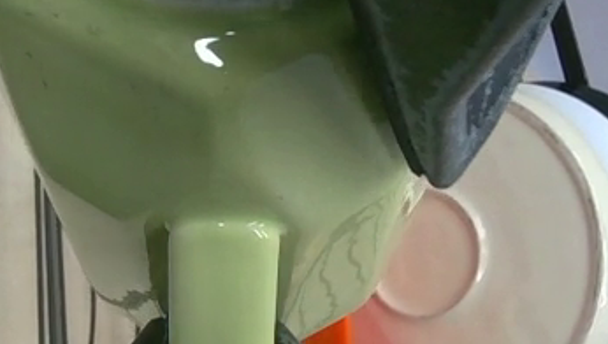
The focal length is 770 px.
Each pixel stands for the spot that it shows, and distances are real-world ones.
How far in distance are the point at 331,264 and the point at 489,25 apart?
2.49 inches

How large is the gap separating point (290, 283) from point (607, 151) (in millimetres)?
328

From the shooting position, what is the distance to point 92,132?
0.314ft

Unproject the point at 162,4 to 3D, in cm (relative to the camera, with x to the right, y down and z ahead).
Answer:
(-1.6, -1.9, 8.4)

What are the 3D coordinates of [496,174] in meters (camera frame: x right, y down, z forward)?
(0.100, 0.001, 0.414)

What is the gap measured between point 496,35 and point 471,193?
0.365 metres

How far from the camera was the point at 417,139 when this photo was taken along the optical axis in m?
0.095

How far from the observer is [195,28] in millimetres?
84

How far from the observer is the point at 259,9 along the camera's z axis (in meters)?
0.085

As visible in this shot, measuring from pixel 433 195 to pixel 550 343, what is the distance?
0.098m

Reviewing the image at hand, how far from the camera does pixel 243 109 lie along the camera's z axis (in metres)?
0.087

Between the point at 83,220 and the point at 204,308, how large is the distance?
2.5cm

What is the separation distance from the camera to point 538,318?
0.389m

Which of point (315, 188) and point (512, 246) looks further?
point (512, 246)

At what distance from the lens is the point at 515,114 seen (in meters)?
0.414

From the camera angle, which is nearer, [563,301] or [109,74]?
[109,74]

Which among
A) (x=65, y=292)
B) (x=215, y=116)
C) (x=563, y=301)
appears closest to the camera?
(x=215, y=116)

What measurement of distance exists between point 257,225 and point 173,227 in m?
0.011

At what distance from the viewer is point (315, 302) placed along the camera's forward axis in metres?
0.129

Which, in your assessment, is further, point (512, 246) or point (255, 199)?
point (512, 246)

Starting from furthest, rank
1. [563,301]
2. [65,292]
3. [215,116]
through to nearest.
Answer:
[65,292] → [563,301] → [215,116]

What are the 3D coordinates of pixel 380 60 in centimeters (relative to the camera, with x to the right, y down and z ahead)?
(0.8, -1.2, 8.1)

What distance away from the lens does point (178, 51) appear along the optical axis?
0.084 meters
